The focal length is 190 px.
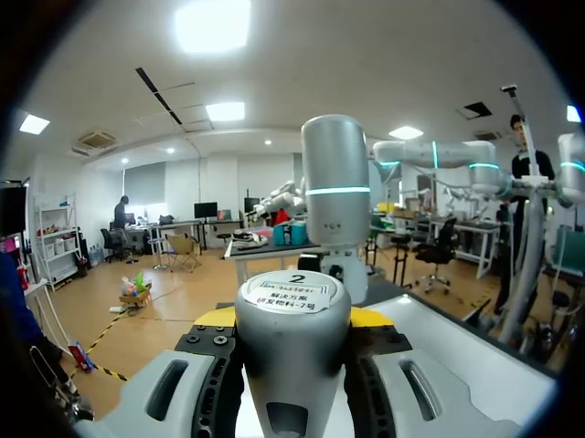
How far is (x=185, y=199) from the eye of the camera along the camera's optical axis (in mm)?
4333

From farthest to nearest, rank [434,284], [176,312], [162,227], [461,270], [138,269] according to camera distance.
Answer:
[162,227] > [138,269] > [461,270] > [434,284] > [176,312]

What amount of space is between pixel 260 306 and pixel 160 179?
5505 millimetres

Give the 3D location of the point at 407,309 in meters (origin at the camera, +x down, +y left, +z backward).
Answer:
(0.262, -0.343, -0.493)

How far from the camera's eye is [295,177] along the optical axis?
16.405ft

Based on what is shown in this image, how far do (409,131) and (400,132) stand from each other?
8.62 inches

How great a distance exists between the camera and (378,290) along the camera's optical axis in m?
0.652

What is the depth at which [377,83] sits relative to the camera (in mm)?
1854

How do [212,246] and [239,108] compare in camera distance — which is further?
[212,246]

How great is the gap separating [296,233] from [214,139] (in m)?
3.194

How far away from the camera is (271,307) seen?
0.067m

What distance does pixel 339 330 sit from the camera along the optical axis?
6.9 cm

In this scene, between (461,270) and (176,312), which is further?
(461,270)

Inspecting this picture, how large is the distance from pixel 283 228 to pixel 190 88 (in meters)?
2.133

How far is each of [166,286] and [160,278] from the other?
1.309 ft

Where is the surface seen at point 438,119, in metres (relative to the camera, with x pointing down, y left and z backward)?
(-1.962, -2.580, -2.422)

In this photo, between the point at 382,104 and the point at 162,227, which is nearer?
the point at 382,104

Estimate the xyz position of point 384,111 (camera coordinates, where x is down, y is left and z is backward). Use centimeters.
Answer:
(-196.1, -149.1, -264.7)

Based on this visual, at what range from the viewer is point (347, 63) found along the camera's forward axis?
59.98 inches

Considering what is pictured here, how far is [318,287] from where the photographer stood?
3.23 inches

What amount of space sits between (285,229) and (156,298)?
2.010 metres

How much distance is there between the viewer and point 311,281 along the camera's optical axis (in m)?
0.088

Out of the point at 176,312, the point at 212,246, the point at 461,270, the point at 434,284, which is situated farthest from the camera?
the point at 212,246
